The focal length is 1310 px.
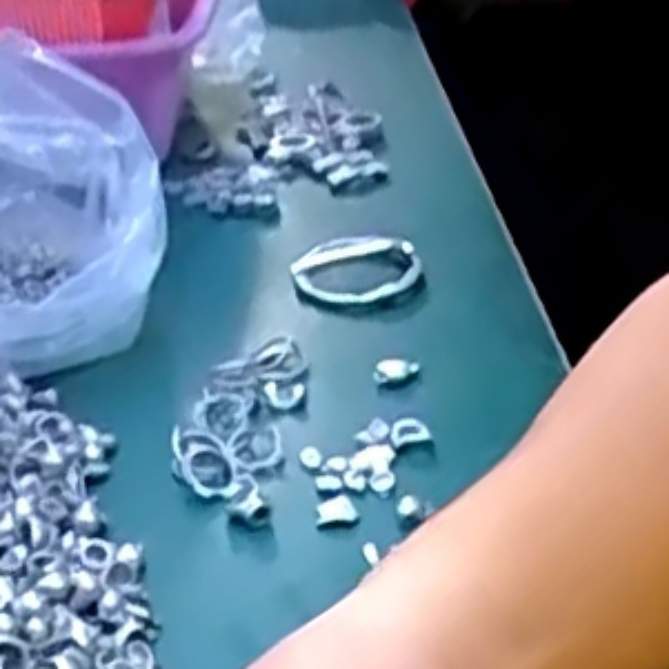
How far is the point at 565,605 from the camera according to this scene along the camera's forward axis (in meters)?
0.28

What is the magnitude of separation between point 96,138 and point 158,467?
0.15m

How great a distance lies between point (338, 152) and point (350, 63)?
14.8 centimetres

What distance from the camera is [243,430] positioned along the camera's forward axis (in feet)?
1.61

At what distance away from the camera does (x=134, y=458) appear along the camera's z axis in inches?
18.94

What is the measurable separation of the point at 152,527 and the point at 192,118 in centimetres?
39.6

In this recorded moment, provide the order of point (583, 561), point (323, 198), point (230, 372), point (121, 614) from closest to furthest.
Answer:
point (583, 561)
point (121, 614)
point (230, 372)
point (323, 198)

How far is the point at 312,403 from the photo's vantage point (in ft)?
1.68

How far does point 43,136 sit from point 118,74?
0.406 feet

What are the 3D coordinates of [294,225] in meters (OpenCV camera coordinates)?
(-0.020, -0.054, 0.667)

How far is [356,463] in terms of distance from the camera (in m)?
0.47

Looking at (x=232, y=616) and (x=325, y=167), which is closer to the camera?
(x=232, y=616)

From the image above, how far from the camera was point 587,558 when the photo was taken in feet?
0.95

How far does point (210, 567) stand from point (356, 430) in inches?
3.72

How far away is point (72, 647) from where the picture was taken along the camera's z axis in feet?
1.23

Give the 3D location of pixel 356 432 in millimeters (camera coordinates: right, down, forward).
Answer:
(8, 37, 491)

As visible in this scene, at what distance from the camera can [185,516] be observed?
1.471 feet

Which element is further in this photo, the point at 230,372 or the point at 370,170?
the point at 370,170

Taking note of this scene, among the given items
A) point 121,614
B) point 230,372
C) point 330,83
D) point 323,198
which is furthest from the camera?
point 330,83

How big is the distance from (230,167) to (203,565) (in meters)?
0.33

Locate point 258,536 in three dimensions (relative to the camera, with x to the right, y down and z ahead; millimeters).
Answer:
(-25, 68, 437)

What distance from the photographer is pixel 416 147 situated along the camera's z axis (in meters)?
0.73

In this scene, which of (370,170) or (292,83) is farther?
(292,83)
